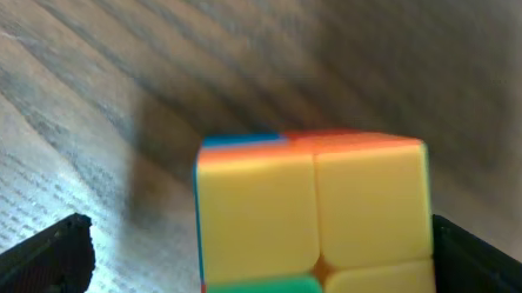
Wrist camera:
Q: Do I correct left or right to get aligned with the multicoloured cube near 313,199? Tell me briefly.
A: The multicoloured cube near 313,199 lies to the gripper's right.
